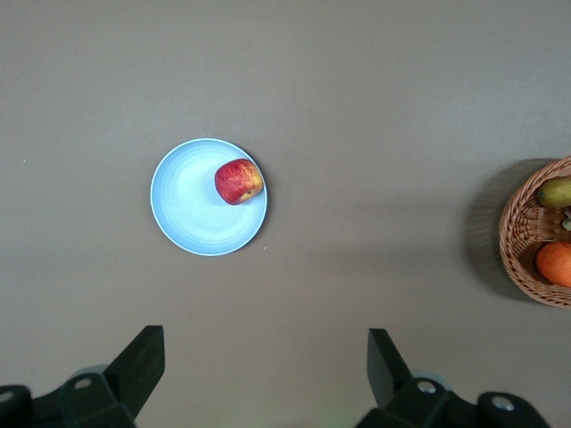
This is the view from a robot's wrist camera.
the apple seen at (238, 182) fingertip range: 38.6 cm
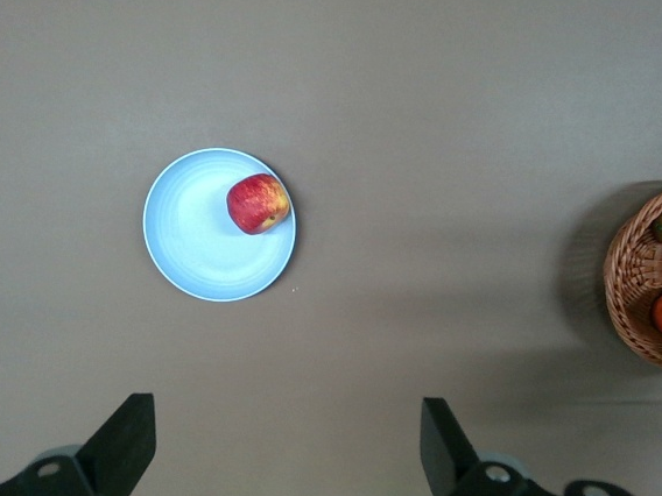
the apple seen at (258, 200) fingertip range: 38.4 cm
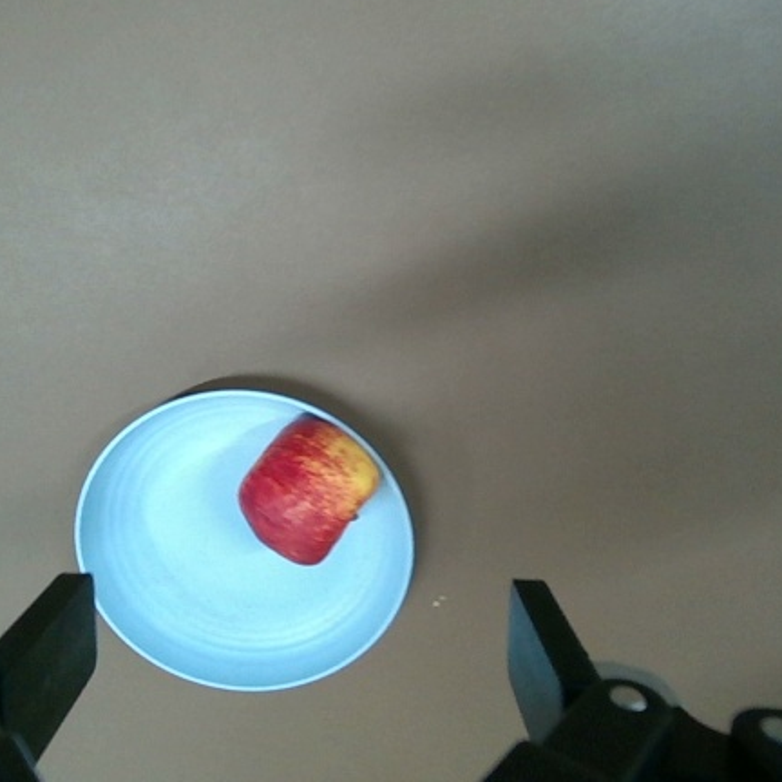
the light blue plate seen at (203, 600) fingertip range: 30.1 cm
